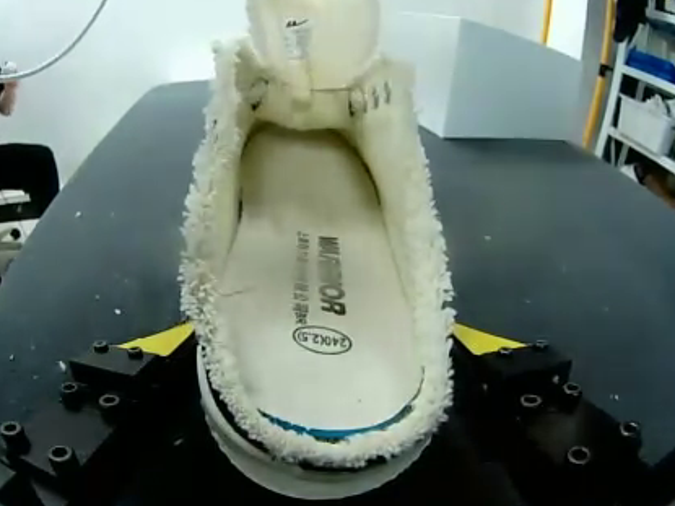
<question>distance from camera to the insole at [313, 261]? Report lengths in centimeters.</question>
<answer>13 cm</answer>
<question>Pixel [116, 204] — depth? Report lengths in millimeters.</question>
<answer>194 mm</answer>
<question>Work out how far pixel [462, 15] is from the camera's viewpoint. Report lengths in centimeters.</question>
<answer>125 cm</answer>
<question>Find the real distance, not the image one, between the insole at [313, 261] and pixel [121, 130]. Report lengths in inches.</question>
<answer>13 in</answer>
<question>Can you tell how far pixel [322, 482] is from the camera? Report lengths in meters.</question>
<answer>0.07 m</answer>
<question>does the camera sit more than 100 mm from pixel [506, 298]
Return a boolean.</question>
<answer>true</answer>
